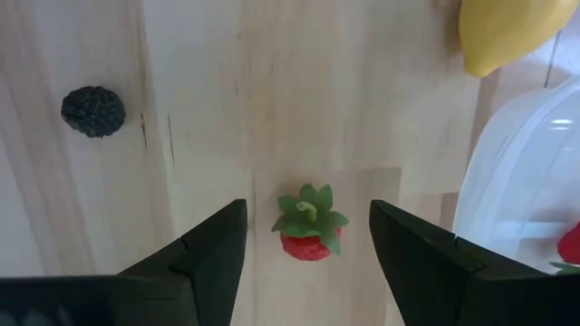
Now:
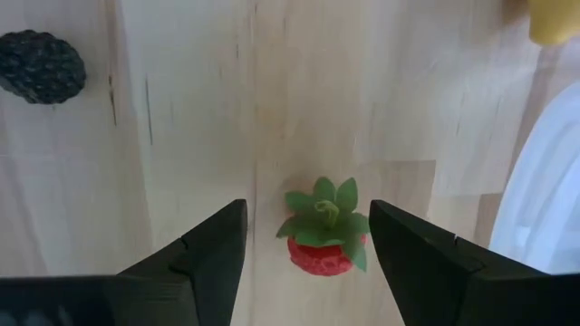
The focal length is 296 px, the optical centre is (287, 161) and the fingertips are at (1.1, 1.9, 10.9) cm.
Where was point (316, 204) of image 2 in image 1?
[297, 204]
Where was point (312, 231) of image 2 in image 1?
[297, 225]
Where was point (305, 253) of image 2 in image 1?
[293, 242]
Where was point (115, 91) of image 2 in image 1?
[145, 124]
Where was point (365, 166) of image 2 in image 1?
[343, 172]
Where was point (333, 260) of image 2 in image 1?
[314, 247]
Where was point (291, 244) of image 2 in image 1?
[282, 236]
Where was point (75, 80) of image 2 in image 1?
[119, 119]
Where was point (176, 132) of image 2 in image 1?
[191, 152]
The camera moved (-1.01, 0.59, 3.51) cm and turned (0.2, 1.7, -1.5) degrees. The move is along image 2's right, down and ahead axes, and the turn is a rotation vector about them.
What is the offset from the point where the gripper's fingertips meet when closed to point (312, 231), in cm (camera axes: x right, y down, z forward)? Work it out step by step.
Match in image 1: (297, 225)
Lens distortion: small
With the camera's turn undone = (297, 225) rotated by (-0.2, -1.7, 1.5) degrees = (287, 226)
Parallax in x = 287 - 312 = -25 px
Pixels from centre = 287 - 287 = 0 px
Depth = (focal length * move right - pixels from centre * move ahead) / parallax = (296 * (-1.01) - 0 * 3.51) / (-25) = (-298.96 - 0) / (-25) = -298.96 / (-25) = 12.0 cm
Right of the camera = (x - centre x) * depth / focal length = (312 - 287) * 12.0 / 296 = 1.0 cm
Down from the camera = (y - centre y) * depth / focal length = (231 - 161) * 12.0 / 296 = 2.8 cm
Offset = (right, down, depth) - fingertips = (1.0, 2.8, 12.0) - (1.1, 1.9, 10.9) = (-0.1, 0.9, 1.1) cm
If I closed now, would that point be between the fingertips? maybe
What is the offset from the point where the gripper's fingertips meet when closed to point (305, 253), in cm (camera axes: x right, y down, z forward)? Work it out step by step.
Match in image 1: (293, 242)
Lens distortion: small
With the camera's turn undone = (293, 242) rotated by (-0.2, -1.7, 1.5) degrees = (282, 243)
Parallax in x = 282 - 305 = -23 px
Pixels from centre = 282 - 287 = -5 px
Depth = (focal length * move right - pixels from centre * move ahead) / parallax = (296 * (-1.01) - (-5) * 3.51) / (-23) = (-298.96 - (-17.55)) / (-23) = -281.41 / (-23) = 12.2 cm
Right of the camera = (x - centre x) * depth / focal length = (305 - 287) * 12.2 / 296 = 0.7 cm
Down from the camera = (y - centre y) * depth / focal length = (253 - 161) * 12.2 / 296 = 3.8 cm
Offset = (right, down, depth) - fingertips = (0.7, 3.8, 12.2) - (1.1, 1.9, 10.9) = (-0.4, 1.9, 1.3) cm
If I closed now, would that point be between the fingertips? no
